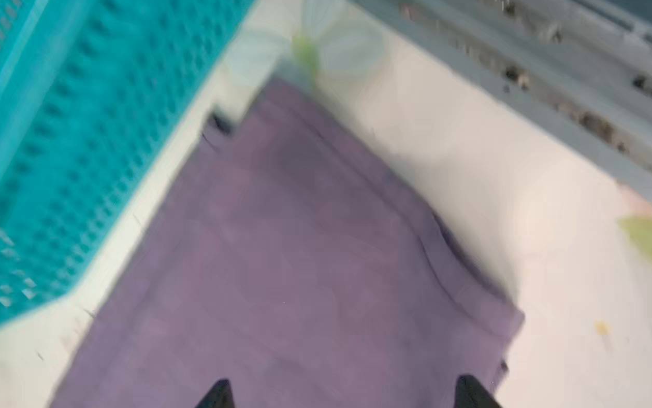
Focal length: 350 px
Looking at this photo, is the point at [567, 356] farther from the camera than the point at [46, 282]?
No

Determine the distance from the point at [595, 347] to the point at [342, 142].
About 15.2 centimetres

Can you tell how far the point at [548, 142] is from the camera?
About 16.3 centimetres

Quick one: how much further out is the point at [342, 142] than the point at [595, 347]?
About 4.7 centimetres

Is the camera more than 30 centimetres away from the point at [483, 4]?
No

